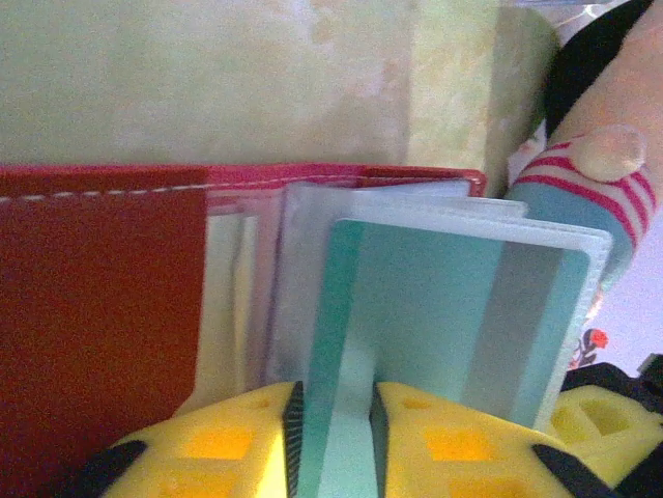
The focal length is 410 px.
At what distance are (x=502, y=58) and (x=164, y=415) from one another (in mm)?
174

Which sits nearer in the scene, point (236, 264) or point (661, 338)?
point (236, 264)

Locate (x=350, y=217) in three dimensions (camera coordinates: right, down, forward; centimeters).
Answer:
(0.4, -0.6, 8.3)

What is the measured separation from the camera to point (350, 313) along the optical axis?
0.09 meters

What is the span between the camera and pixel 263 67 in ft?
0.23

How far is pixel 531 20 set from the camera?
7.16 inches

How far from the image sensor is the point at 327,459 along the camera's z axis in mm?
98

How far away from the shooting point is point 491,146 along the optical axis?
191 millimetres

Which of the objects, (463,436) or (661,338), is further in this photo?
(661,338)

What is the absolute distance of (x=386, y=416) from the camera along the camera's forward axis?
0.07 meters

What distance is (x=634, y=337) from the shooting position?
1.994ft

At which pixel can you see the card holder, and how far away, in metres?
[104,310], 0.058 metres

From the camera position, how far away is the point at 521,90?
0.20m

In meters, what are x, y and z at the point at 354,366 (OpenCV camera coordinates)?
(0.005, 0.026, 0.091)

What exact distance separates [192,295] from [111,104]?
32 mm

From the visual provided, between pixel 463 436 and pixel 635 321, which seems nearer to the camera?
pixel 463 436

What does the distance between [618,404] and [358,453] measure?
76 millimetres
